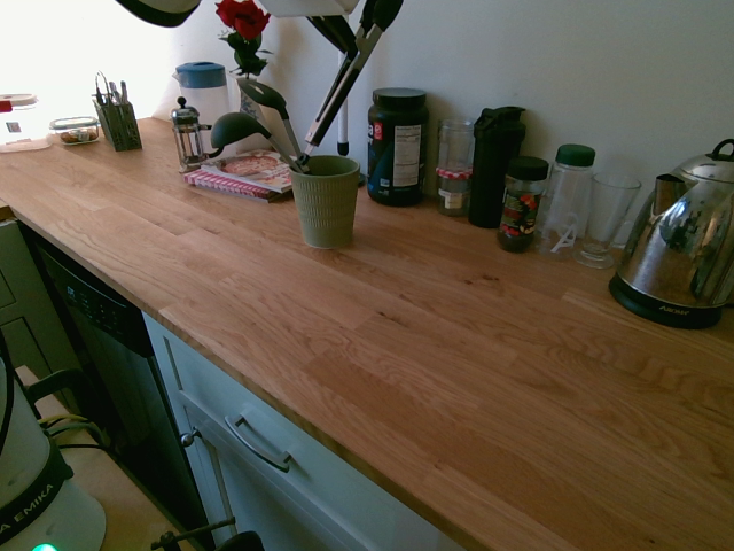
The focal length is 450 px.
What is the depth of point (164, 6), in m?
0.497
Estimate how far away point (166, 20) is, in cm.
51.6
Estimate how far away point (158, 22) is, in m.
0.515
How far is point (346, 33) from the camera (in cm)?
66.9
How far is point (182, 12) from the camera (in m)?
0.515
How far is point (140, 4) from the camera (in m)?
0.491
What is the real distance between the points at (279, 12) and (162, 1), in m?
0.223
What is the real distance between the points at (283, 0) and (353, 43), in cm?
11.5
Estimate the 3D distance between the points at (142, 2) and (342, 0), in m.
0.227
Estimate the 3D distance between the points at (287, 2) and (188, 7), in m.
0.171
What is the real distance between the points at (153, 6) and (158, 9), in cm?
0.6
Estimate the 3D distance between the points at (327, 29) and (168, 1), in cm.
23.6
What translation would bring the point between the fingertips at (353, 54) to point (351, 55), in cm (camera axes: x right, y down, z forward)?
-0.3, 0.8, -1.2
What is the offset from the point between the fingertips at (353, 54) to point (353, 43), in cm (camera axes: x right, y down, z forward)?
0.1, -0.8, -1.9
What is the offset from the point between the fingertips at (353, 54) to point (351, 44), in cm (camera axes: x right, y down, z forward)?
-0.3, -0.5, -2.2
